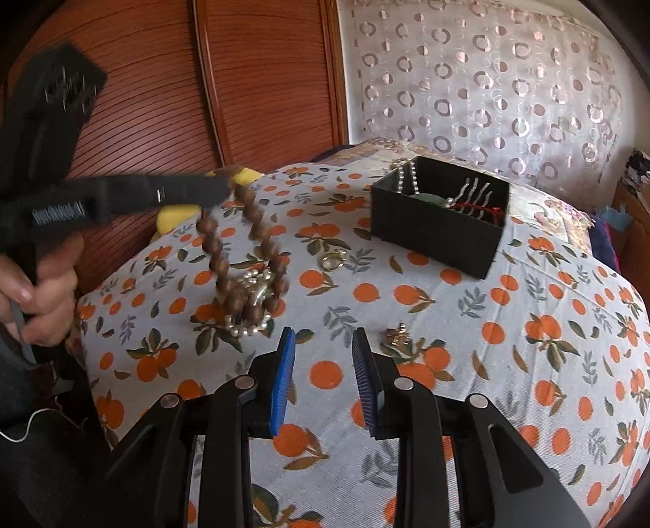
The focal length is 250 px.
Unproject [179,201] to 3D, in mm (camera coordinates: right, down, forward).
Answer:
(-75, -38, 110)

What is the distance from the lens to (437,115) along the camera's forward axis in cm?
155.9

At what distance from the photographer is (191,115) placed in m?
0.654

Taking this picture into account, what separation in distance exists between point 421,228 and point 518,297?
0.113 meters

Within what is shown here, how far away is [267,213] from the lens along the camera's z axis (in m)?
0.317

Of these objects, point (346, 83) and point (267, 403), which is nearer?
point (267, 403)

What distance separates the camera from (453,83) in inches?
50.64

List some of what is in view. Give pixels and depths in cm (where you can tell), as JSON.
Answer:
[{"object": "wooden bead strand", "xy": [244, 243]}, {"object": "bedspread", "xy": [467, 317], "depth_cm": 17.2}]

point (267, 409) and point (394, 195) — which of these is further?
point (394, 195)

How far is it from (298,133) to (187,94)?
57.7 centimetres

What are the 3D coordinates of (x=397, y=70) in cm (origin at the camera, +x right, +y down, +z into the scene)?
(60.6, -167.1, 147.2)

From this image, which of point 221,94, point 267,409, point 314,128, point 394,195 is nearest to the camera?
point 267,409

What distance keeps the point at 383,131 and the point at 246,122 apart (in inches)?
61.96

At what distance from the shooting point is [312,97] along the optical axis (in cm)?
100.4

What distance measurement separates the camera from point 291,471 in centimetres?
10.8

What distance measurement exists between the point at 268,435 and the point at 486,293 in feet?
0.661

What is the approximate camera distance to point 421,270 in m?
0.214

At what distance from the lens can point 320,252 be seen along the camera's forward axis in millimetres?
246
